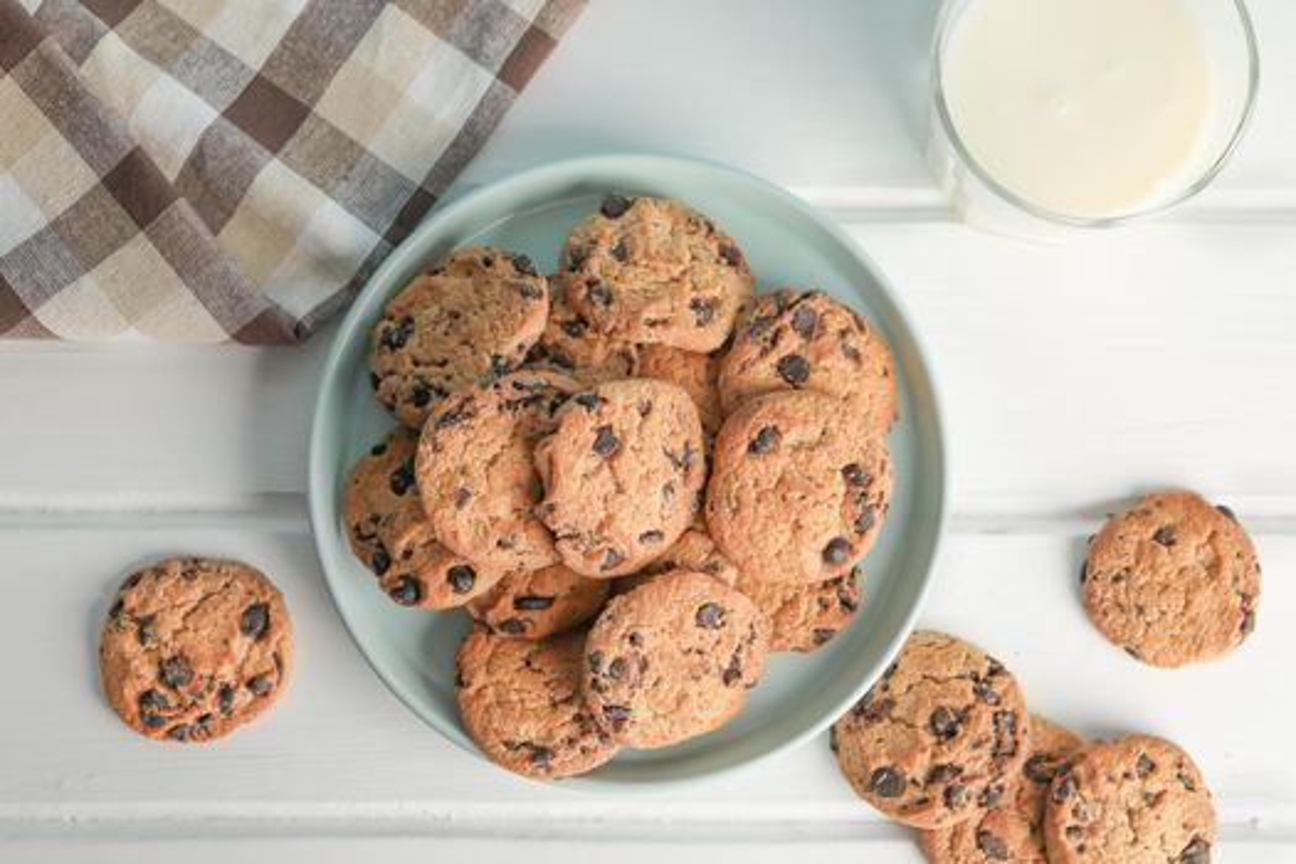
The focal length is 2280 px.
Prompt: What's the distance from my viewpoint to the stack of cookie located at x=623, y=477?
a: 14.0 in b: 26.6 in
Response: b

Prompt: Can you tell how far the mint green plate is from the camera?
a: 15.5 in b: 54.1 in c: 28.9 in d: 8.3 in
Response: c

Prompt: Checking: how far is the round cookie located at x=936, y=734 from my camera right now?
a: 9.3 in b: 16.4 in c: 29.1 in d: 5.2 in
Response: c

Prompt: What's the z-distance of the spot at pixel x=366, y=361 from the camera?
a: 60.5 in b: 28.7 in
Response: b

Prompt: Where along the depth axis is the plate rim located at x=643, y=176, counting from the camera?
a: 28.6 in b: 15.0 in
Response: a

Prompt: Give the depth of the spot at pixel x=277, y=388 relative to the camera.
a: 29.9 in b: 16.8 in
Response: a

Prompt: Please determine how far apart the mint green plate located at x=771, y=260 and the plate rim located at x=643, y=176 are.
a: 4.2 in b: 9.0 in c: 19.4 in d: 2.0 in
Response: d

